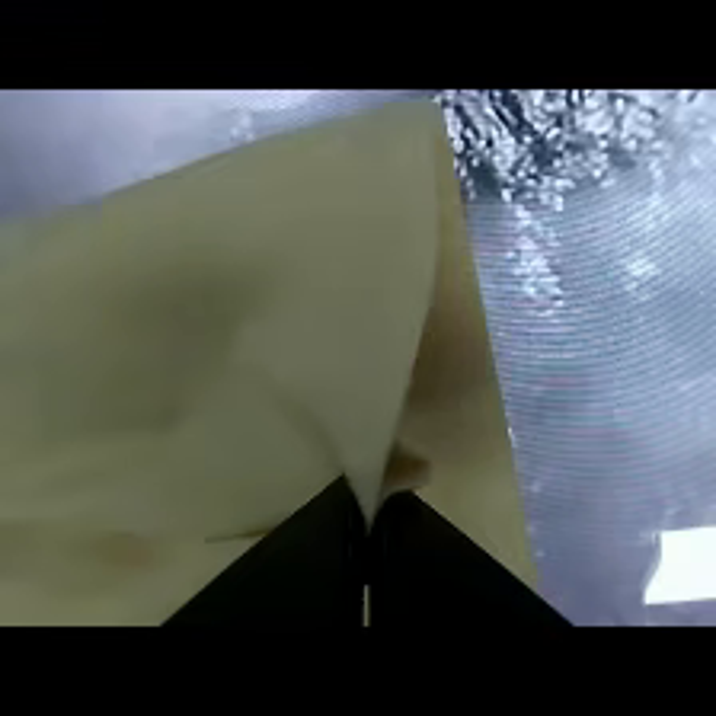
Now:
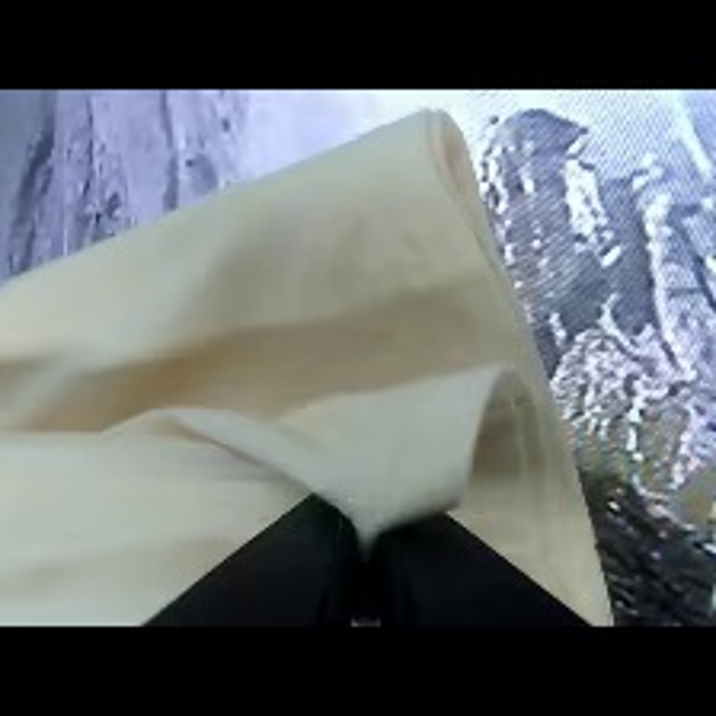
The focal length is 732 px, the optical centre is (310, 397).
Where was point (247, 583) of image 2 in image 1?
on the gripper
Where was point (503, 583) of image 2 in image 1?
on the gripper
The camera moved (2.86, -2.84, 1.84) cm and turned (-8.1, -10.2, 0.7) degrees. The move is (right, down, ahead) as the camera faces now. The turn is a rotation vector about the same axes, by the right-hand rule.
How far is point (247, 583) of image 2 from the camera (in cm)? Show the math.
Same point in image 1: it moves with the camera, so can't triangulate
Depth ≈ 11.4 cm
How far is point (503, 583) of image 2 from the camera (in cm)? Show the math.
Same point in image 1: it moves with the camera, so can't triangulate
Depth ≈ 11.6 cm
